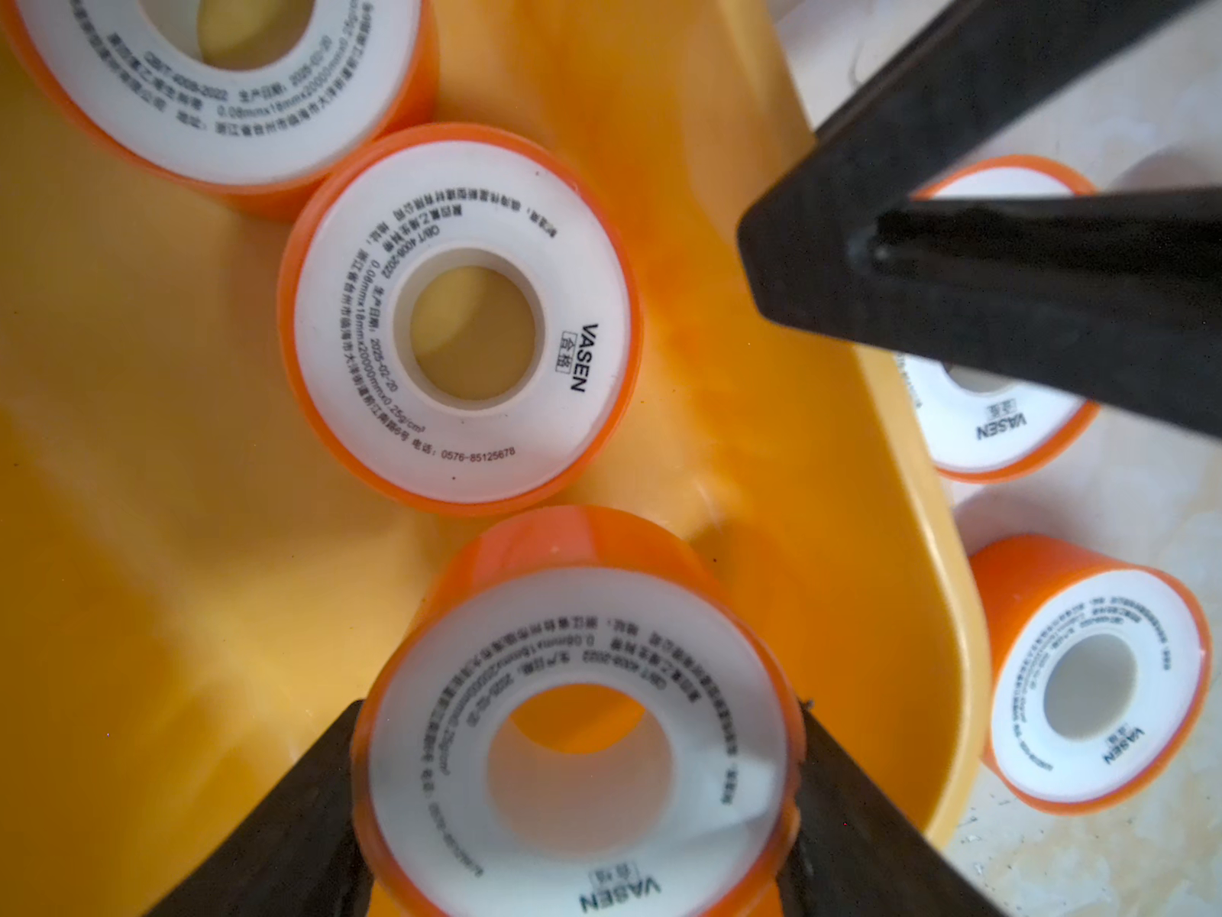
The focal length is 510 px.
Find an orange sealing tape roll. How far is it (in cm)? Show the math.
Location: (1098, 628)
Edges: (1087, 550), (1105, 806)
Size in the image = √((1105 − 1087)² + (806 − 550)²) = 257 px
True size ≈ 7.2 cm
Depth = focal length × true size ÷ size in the image = 510 × 7.2 ÷ 257 = 14.3 cm
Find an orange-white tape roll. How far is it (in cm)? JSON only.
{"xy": [997, 425], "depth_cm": 12.4}
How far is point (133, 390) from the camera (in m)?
0.115
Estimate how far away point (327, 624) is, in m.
0.130
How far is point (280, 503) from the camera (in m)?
0.124
